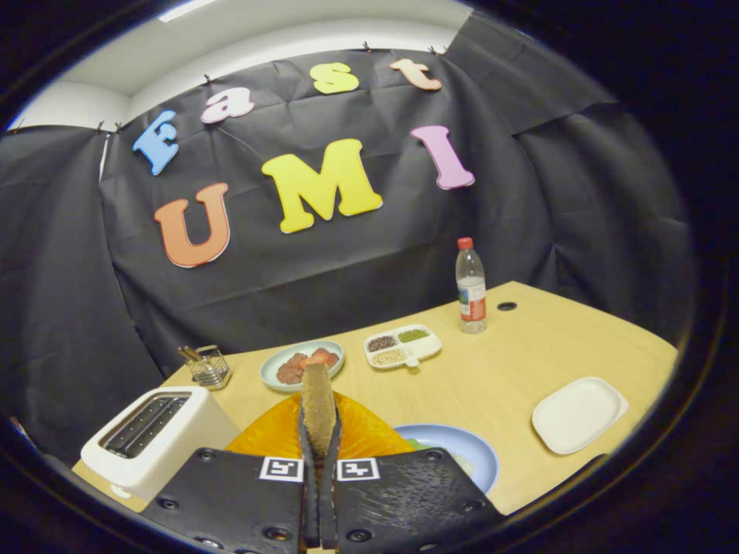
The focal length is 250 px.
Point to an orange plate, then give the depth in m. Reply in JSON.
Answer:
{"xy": [369, 439], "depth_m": 0.083}

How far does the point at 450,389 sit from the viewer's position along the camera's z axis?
0.371 meters

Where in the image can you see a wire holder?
[206, 367]

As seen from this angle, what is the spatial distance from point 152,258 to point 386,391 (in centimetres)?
94.4

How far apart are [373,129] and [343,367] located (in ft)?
2.978

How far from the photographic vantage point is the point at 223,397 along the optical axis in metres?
0.436

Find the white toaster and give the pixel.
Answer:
(153, 439)

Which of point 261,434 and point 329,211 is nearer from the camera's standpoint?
point 261,434

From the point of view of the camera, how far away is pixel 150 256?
65.9 centimetres

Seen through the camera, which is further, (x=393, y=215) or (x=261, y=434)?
(x=393, y=215)

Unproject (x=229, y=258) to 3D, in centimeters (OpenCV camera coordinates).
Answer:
(-48.1, -7.5, 76.2)

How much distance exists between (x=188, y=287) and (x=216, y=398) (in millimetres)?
521

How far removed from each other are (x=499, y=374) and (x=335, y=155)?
0.874 meters

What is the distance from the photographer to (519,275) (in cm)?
90.9

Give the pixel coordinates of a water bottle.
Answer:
[470, 289]

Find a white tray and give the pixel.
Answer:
(579, 414)

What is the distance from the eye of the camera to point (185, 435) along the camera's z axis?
13.2 cm

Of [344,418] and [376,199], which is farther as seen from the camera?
[376,199]

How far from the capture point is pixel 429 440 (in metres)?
0.239

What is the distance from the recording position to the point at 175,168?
656 mm

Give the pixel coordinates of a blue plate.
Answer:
(460,450)

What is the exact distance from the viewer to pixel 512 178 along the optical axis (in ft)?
2.706

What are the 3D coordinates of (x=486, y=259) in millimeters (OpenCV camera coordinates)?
(464, -78, 892)
